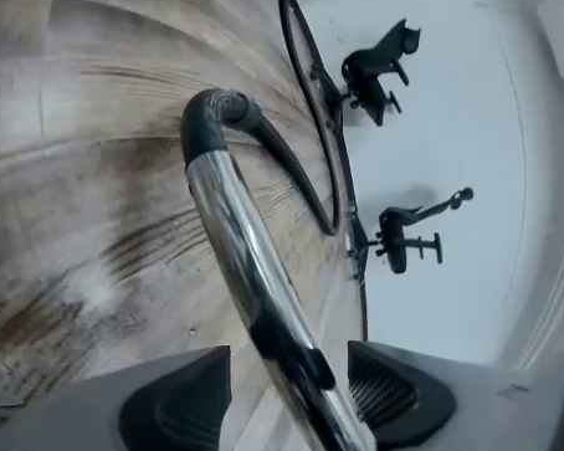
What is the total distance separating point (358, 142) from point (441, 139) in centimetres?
80.8

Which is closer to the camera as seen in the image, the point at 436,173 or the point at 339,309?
the point at 339,309

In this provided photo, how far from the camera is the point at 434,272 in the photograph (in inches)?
68.98

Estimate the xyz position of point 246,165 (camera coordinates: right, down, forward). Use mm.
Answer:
(-62, -106, 327)

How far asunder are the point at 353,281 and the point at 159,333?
1.677m

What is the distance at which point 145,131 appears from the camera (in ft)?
0.527

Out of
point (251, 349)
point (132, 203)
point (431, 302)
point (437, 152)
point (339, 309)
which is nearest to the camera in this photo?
point (132, 203)

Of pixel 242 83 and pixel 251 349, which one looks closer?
pixel 251 349

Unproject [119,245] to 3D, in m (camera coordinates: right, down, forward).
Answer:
(-0.131, 0.012, 0.125)

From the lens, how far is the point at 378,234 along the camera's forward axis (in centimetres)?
155.2

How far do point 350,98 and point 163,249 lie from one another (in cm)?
203.2

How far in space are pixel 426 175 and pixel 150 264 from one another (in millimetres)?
2137

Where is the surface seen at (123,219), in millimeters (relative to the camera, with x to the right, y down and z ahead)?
(-132, -9, 132)

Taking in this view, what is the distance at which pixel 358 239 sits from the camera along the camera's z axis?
167.4 cm

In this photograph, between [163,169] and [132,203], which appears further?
[163,169]

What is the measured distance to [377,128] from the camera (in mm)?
1616

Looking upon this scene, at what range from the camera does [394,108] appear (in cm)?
149.6

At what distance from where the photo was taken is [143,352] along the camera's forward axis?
0.116 metres

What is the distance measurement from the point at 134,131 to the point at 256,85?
1.243ft

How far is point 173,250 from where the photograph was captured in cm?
17.1

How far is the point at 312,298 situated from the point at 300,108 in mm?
770

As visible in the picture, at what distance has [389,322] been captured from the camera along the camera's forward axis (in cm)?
211.3

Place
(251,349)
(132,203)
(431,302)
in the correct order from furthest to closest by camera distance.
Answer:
(431,302), (251,349), (132,203)
